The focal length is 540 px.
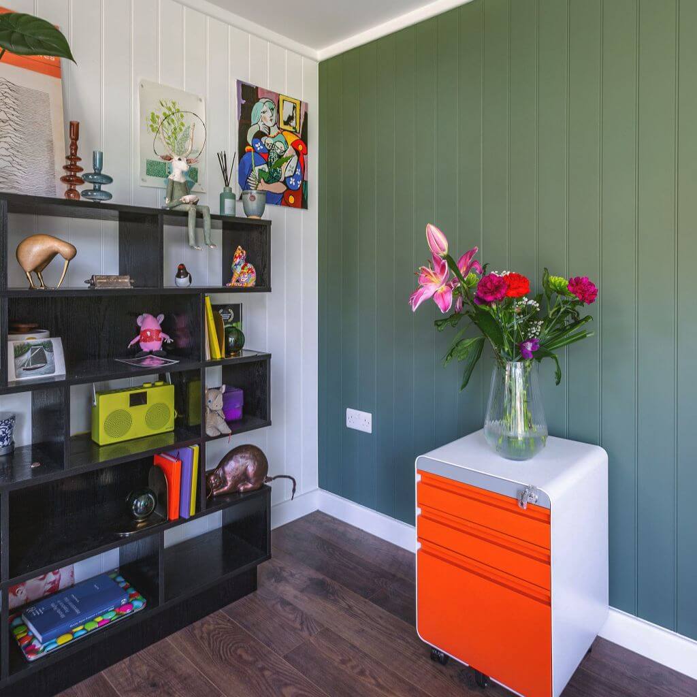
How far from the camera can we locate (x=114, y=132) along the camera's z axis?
204cm

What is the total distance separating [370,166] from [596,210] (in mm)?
1099

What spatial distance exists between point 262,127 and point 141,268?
3.33 ft

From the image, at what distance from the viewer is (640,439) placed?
1811mm

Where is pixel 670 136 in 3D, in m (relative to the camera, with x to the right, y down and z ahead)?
(1.01, -0.66, 1.70)

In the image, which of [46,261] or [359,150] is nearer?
[46,261]

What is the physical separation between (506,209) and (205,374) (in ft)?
4.29

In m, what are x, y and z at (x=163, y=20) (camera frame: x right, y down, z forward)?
(-0.73, -1.30, 2.16)

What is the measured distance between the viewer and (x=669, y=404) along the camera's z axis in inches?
68.7

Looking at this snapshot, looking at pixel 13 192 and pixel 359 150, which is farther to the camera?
pixel 359 150

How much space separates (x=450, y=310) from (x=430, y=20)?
1226mm

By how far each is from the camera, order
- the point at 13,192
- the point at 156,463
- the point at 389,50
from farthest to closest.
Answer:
the point at 389,50 > the point at 156,463 > the point at 13,192

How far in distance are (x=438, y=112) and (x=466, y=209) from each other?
45cm

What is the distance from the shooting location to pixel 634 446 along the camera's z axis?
5.98 feet

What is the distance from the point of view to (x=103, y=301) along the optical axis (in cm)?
198

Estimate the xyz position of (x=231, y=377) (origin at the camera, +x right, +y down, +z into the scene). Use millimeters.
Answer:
(-504, 125, 2346)

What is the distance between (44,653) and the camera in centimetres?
161

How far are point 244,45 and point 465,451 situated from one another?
2013 millimetres

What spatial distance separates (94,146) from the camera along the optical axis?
6.53 feet

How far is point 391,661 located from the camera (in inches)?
70.3

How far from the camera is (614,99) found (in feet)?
5.92

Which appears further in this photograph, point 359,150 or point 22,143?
point 359,150

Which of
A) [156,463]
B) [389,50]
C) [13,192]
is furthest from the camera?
[389,50]
